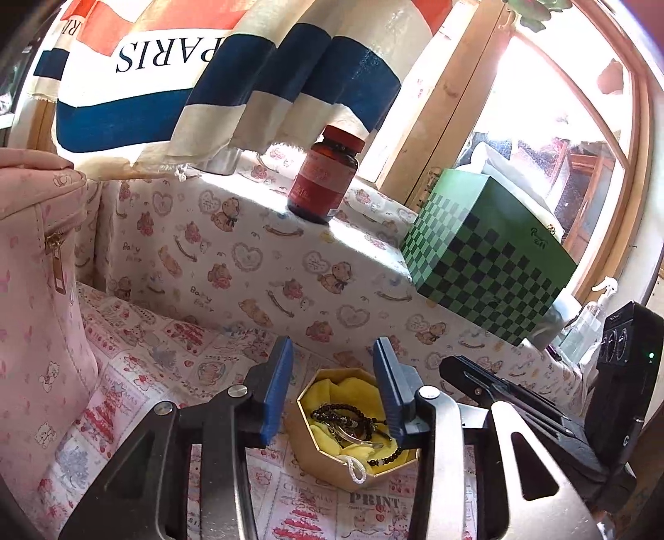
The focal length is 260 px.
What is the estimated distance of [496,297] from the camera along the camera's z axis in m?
0.229

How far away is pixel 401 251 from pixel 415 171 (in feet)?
0.454

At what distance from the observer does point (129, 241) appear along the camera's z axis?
10.18 inches

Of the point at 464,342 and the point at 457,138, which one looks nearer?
the point at 464,342

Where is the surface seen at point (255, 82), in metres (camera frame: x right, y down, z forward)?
(-0.055, -0.144, 0.141)

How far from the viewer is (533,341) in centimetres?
30.9

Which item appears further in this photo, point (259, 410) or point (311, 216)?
point (311, 216)

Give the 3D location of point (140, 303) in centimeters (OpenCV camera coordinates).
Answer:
(-27.6, 3.7, 29.3)

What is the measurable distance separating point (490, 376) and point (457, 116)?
38.6 centimetres

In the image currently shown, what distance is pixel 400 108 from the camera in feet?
1.190

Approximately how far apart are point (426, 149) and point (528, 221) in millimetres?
218

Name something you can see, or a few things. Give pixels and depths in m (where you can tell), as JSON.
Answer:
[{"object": "red-capped brown bottle", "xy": [326, 178], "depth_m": 0.244}, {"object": "gold octagonal box", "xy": [315, 452], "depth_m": 0.159}, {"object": "green checkered box", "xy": [485, 266], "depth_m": 0.216}, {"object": "pink zip bag", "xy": [37, 290]}, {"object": "striped curtain", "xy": [207, 83], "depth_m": 0.132}, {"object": "black bead bracelet", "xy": [348, 415]}]

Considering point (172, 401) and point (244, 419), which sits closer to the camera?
point (244, 419)

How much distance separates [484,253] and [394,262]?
10.4 cm

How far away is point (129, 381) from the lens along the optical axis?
0.499 ft

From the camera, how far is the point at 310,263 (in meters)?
0.262

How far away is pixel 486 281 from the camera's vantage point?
223 millimetres

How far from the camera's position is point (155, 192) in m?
0.241
